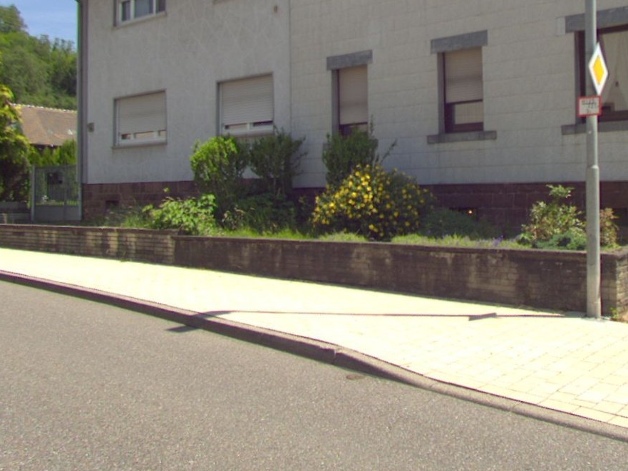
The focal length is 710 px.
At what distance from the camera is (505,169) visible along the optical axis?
451 inches

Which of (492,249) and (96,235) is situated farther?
(96,235)

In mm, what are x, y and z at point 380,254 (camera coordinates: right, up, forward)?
(869, -240, 9220)

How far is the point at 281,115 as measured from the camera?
1484cm

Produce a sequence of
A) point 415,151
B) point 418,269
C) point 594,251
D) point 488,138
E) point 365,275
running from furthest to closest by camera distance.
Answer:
point 415,151 → point 488,138 → point 365,275 → point 418,269 → point 594,251

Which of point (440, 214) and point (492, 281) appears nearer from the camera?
point (492, 281)

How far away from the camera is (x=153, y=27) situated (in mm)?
17546

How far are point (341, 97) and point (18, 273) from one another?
21.3 ft

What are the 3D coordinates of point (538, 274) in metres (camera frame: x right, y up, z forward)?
(2.50, -0.43, 7.81)

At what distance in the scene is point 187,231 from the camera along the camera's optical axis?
12.3m

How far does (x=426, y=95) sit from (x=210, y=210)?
431 cm

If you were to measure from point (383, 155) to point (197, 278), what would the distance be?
14.2 ft

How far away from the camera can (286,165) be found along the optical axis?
14.0 m

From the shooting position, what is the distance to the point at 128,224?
44.7 ft

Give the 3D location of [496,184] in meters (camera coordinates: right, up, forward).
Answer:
(3.03, 0.81, 11.54)

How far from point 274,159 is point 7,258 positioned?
532 centimetres

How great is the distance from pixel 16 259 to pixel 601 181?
1039cm

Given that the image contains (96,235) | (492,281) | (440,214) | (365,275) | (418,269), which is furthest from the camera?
(96,235)

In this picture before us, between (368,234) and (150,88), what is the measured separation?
30.4 ft

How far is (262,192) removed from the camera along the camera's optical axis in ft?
46.1

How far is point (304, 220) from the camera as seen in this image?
42.5 ft

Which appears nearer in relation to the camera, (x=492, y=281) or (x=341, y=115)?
(x=492, y=281)

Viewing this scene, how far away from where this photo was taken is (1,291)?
10.3 meters
